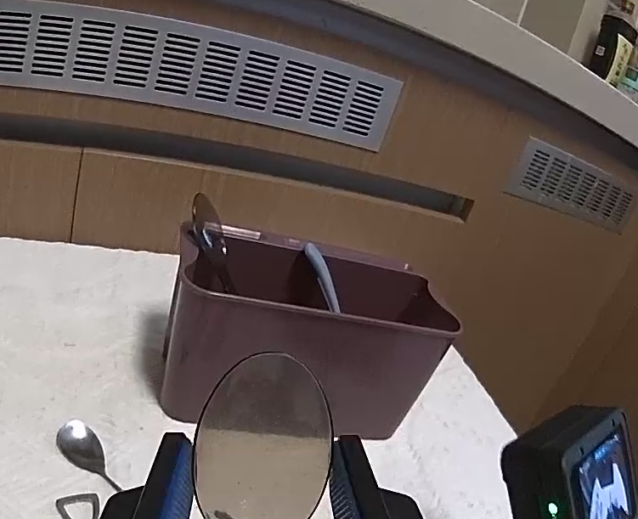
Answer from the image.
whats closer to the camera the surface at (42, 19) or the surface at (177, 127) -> the surface at (42, 19)
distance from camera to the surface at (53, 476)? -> The camera is 24.9 centimeters from the surface at (53, 476).
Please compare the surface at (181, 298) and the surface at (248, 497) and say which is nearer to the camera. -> The nearer one is the surface at (248, 497).
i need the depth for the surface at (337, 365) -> That's 32.5 centimeters.
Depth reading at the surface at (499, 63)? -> The surface at (499, 63) sits about 50.6 centimeters away.
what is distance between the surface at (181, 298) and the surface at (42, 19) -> roughly 28.5 centimeters
